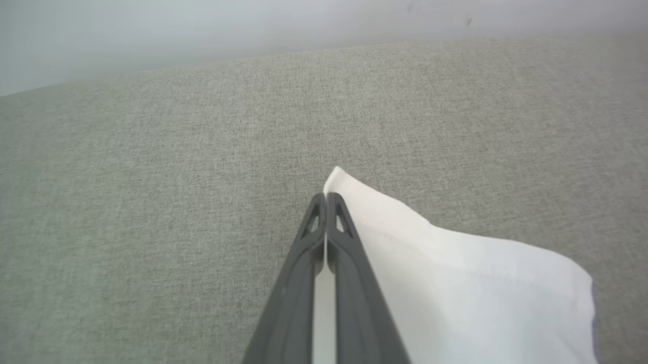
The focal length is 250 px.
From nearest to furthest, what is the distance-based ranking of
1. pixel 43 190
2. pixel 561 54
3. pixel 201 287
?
1. pixel 201 287
2. pixel 43 190
3. pixel 561 54

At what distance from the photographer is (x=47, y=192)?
139 mm

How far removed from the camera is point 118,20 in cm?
26.4

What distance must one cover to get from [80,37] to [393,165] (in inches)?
15.18

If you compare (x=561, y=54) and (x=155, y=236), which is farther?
(x=561, y=54)

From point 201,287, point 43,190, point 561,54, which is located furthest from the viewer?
point 561,54

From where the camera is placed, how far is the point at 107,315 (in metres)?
0.11

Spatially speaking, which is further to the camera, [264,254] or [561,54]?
[561,54]

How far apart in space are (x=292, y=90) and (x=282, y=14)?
0.18 m

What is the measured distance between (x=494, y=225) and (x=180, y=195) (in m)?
0.16

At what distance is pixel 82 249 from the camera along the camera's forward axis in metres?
0.12

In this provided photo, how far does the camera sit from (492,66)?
0.540 feet

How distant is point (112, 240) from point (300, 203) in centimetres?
9.8

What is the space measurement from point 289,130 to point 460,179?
0.316 feet

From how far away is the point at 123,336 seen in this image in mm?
105

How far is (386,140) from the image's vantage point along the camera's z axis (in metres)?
0.14

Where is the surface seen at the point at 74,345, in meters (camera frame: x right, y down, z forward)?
(-0.113, 0.078, 0.105)

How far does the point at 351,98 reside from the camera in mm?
155

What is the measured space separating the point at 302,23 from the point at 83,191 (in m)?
0.27

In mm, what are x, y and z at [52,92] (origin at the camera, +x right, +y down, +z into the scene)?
(-209, -64, 182)

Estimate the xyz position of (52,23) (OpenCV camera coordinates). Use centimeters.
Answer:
(-30.0, -16.9, 25.5)

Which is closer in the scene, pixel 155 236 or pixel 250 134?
pixel 155 236

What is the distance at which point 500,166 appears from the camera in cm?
12.8
